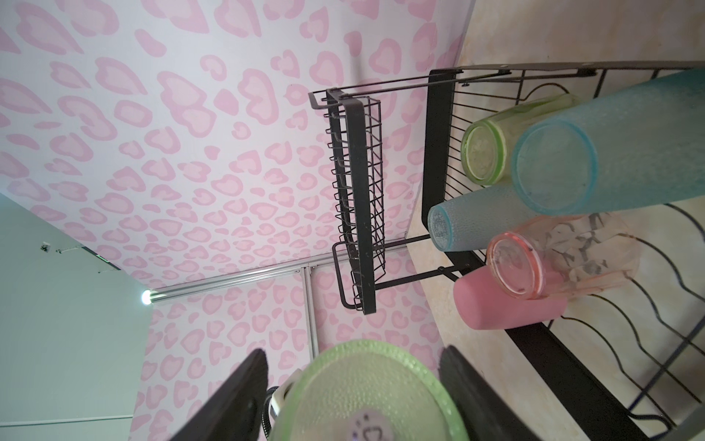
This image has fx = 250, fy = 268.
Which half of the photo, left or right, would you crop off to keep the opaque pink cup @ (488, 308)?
left

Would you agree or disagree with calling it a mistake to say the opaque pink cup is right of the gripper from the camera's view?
disagree

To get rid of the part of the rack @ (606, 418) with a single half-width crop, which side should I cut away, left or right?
right

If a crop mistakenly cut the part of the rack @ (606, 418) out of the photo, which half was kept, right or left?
left

